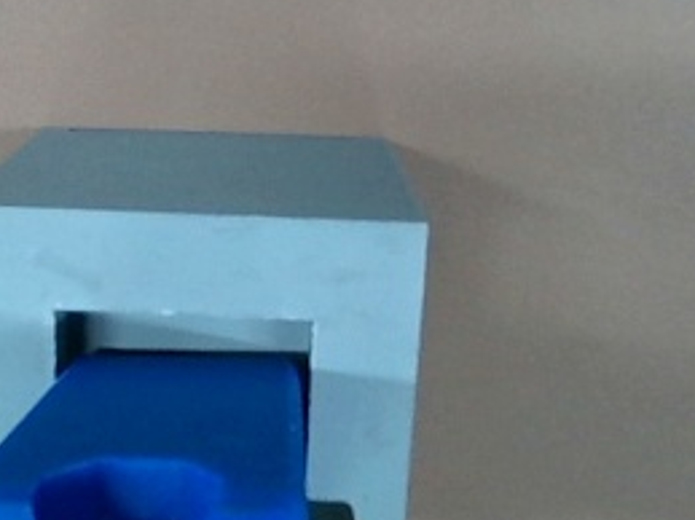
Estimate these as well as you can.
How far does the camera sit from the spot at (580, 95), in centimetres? I'd say 26.9 cm.
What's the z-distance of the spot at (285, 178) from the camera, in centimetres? It's about 22.3 cm away.
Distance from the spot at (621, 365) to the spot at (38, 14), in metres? 0.181 m
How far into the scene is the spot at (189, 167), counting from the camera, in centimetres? The depth is 22.7 cm.
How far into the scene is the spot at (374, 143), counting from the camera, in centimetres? 26.4 cm or so.
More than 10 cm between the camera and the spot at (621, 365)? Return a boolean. true
